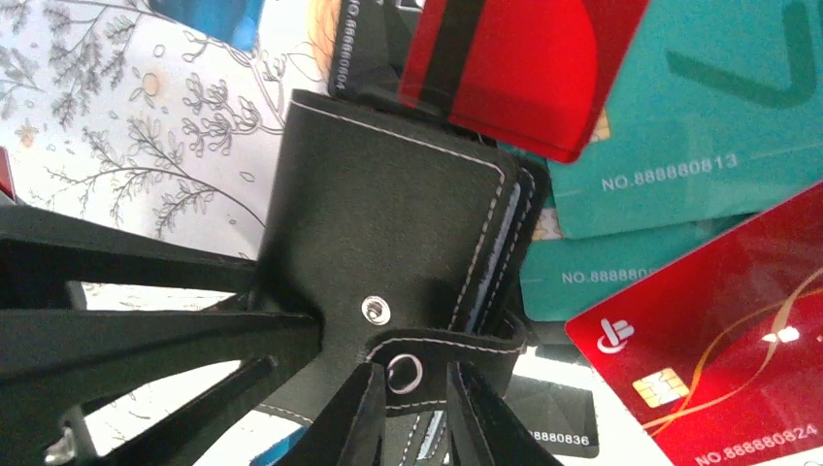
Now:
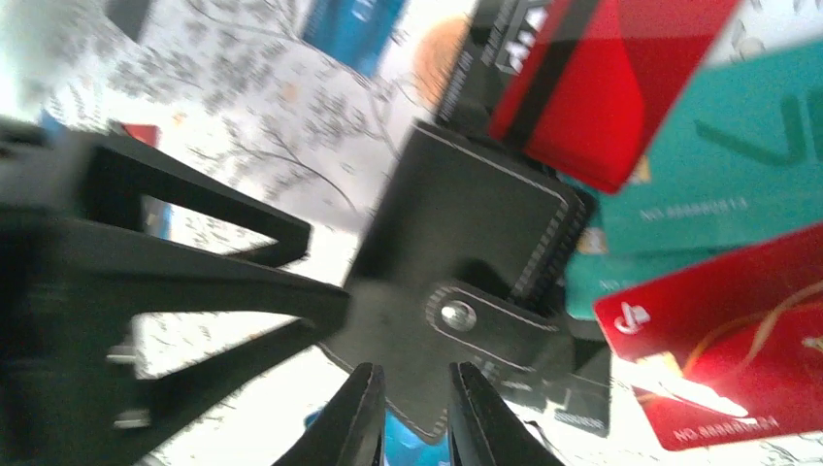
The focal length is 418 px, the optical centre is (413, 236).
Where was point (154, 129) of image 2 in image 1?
[4, 153]
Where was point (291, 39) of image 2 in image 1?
[139, 10]
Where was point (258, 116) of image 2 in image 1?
[123, 121]
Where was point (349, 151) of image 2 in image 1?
[245, 154]
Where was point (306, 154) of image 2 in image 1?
[193, 164]
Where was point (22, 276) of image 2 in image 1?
out of view
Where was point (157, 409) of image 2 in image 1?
moved
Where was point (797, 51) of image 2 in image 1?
out of view
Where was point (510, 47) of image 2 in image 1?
out of view
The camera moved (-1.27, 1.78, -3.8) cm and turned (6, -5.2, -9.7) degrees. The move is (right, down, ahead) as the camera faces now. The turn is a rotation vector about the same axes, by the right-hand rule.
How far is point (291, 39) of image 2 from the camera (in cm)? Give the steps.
Same point in image 1: (139, 10)
Lens distortion: small
With the camera's turn undone = (139, 10) rotated by (-6, 5.2, 9.7) degrees = (236, 38)
Shift in x = 236 - 291 = -55 px
Pixels from centre = 236 - 413 = -177 px
Depth = (focal length · move right - pixels from centre · move ahead) / shift = (418 · (-1.27) - (-177) · (-3.8)) / (-55) = (-530.86 - 672.6) / (-55) = -1203.46 / (-55) = 21.9 cm
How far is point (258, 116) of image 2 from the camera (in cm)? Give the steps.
Same point in image 1: (123, 121)
Lens distortion: small
With the camera's turn undone = (123, 121) rotated by (-6, 5.2, 9.7) degrees = (200, 131)
Shift in x = 200 - 258 = -58 px
Pixels from centre = 200 - 413 = -213 px
Depth = (focal length · move right - pixels from centre · move ahead) / shift = (418 · (-1.27) - (-213) · (-3.8)) / (-58) = (-530.86 - 809.4) / (-58) = -1340.26 / (-58) = 23.1 cm
